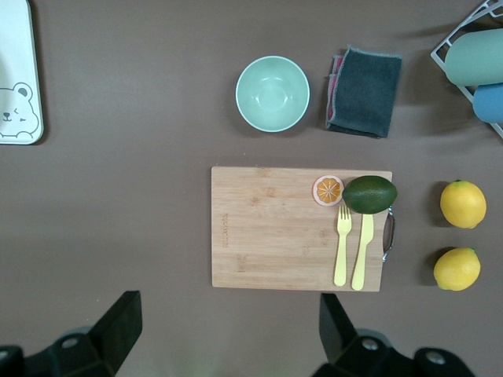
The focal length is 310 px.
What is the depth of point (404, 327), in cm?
61.7
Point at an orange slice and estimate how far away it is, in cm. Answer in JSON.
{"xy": [327, 188], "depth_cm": 55.3}
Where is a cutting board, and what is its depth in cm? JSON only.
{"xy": [275, 239], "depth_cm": 57.8}
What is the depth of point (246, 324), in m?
0.627
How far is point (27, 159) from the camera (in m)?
0.579
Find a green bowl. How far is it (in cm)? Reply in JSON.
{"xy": [273, 86], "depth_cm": 53.0}
